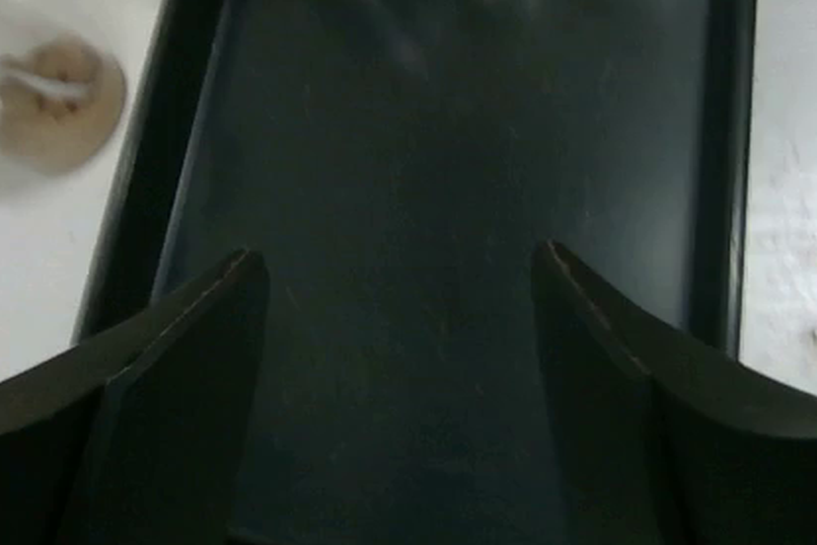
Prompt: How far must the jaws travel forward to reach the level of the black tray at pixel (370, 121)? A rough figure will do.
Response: About 14 centimeters.

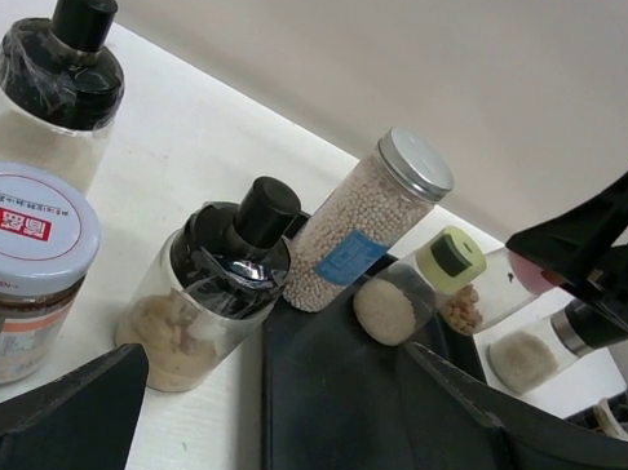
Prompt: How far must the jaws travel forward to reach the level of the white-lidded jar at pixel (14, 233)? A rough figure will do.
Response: About 6 centimeters.

